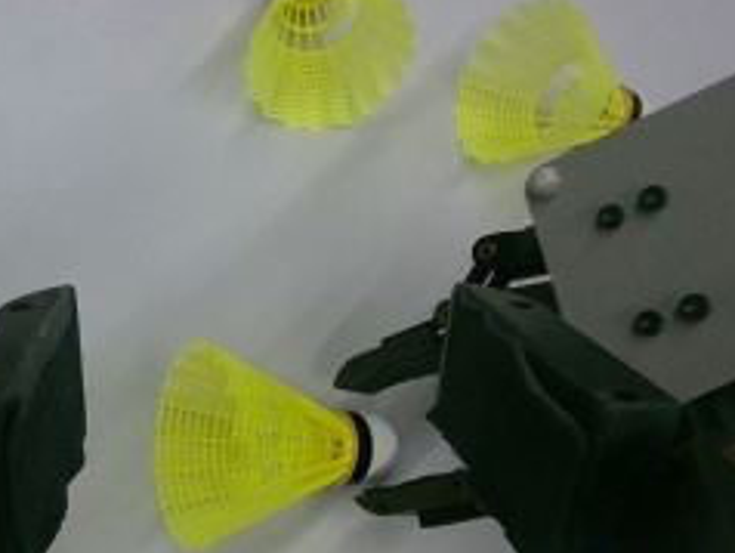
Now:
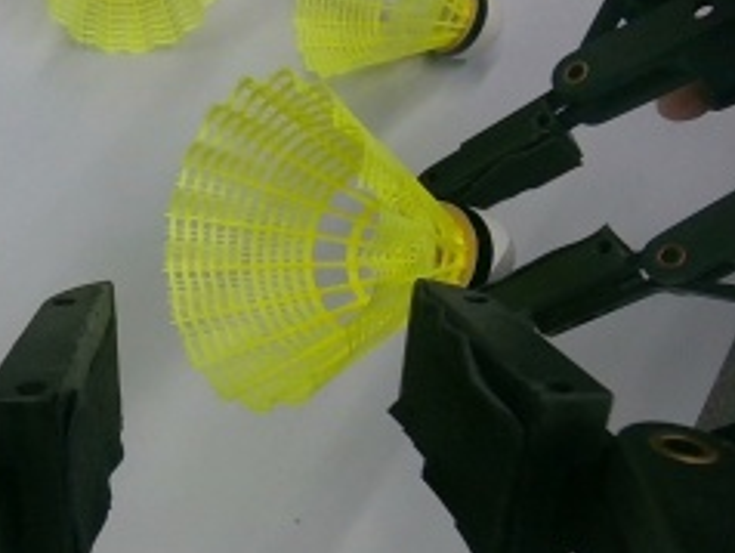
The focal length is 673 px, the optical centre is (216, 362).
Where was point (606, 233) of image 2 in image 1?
moved
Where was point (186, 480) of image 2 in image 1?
[338, 520]
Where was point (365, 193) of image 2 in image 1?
moved
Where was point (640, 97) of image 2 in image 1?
moved
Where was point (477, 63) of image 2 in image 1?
hidden
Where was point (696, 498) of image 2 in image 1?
on the gripper
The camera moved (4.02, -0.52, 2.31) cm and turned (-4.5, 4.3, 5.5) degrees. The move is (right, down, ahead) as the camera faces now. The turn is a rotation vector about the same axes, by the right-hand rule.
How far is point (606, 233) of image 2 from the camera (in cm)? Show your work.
Match in image 1: it moved, so can't triangulate
Depth ≈ 13.8 cm
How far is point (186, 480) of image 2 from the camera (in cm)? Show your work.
Match in image 1: (338, 520)
Lens distortion: small
Without the rotation = (338, 520) rotated by (4.5, -4.3, -5.5) degrees = (297, 454)
Disparity in x = 297 − 186 = 111 px
Pixels from centre = 297 − 216 = 81 px
Depth = (focal length × move right − pixels from centre × move ahead) / disparity = (673 × 4.02 − 81 × 2.31) / 111 = (2705.46 − 187.11) / 111 = 2518.35 / 111 = 22.7 cm
